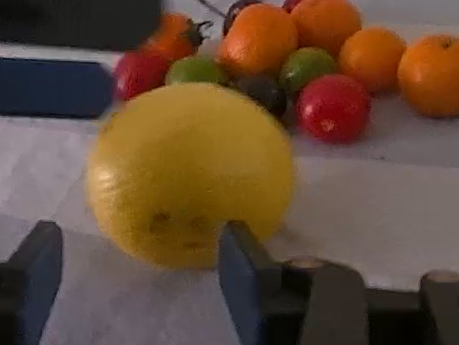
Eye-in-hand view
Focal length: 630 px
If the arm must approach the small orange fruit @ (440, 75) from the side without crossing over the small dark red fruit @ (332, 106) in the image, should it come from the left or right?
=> right
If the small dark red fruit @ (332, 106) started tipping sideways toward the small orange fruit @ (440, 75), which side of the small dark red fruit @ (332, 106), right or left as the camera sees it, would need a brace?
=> right
